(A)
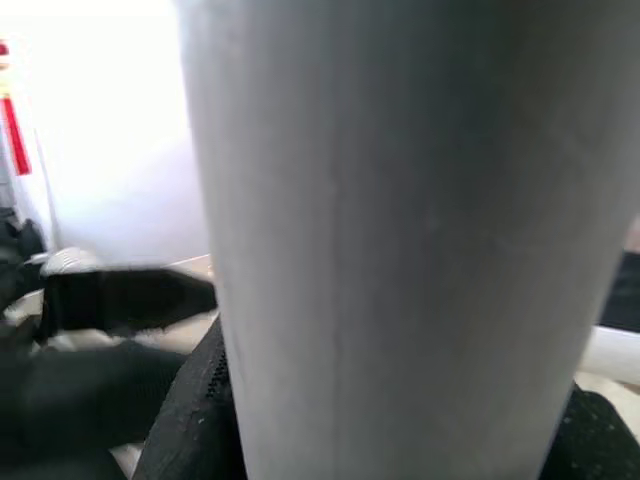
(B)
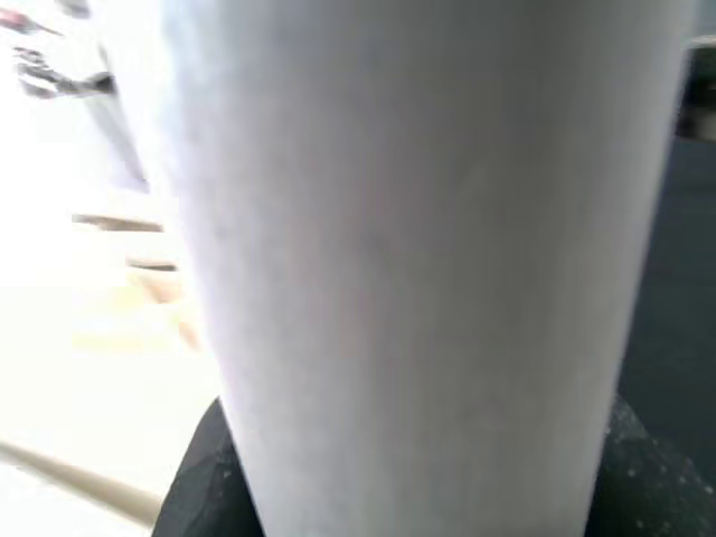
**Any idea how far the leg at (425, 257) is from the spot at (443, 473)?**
1.1 in

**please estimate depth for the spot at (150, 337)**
10.4 in

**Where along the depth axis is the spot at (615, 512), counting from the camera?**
2.3 in

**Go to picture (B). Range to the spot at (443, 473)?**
2.2 in

